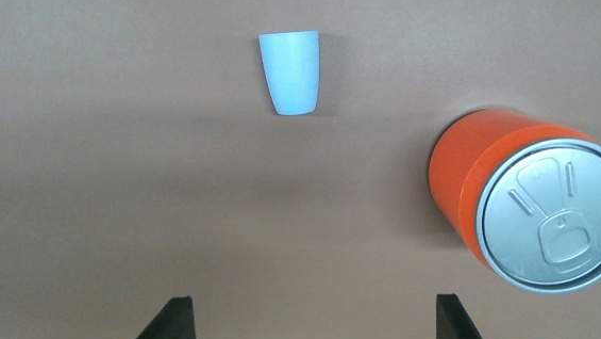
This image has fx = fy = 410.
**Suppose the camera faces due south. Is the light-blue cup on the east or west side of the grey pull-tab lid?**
East.

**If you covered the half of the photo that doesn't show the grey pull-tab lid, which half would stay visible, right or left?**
Right.

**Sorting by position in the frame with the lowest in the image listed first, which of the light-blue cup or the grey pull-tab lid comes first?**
The grey pull-tab lid.

